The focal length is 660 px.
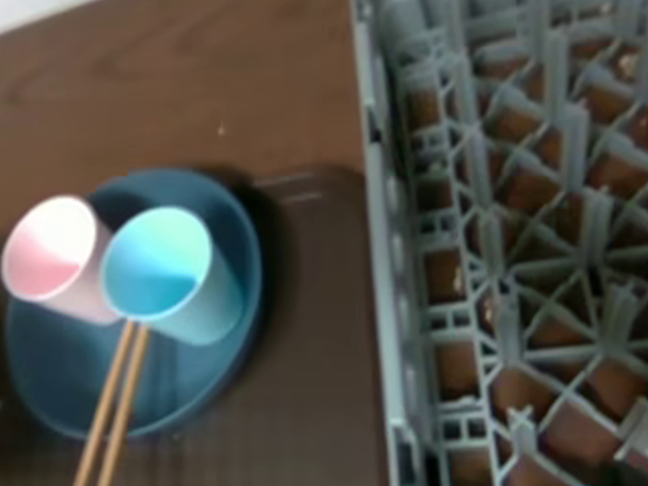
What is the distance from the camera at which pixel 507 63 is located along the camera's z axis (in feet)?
1.587

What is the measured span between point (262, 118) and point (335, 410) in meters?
0.251

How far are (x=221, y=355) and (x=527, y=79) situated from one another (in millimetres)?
282

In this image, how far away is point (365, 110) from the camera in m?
0.387

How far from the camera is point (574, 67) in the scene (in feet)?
1.522

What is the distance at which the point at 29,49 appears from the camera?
2.241 ft

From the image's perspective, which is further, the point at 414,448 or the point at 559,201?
the point at 559,201

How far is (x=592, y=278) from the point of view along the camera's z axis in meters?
0.397

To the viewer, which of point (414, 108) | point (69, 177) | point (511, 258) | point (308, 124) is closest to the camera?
point (511, 258)

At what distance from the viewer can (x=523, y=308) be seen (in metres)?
0.403

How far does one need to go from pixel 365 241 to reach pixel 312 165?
0.271ft

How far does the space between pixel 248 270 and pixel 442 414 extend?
0.159m

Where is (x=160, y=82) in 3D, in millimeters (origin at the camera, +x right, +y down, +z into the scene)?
(-151, -148, 600)

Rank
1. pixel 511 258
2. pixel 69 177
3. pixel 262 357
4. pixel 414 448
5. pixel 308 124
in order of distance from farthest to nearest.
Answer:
pixel 69 177 > pixel 308 124 > pixel 262 357 > pixel 511 258 > pixel 414 448

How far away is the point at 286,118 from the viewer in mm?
537

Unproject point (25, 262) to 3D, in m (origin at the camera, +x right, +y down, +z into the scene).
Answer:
(-0.212, 0.013, 0.447)

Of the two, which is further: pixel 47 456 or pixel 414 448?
pixel 47 456

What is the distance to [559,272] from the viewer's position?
40.6 centimetres

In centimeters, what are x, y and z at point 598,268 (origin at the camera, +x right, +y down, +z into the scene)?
(15.6, 1.5, 39.7)

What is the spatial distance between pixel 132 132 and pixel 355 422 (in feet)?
1.094

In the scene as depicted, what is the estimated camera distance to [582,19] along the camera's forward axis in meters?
0.484

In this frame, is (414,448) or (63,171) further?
(63,171)

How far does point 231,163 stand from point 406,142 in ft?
0.479
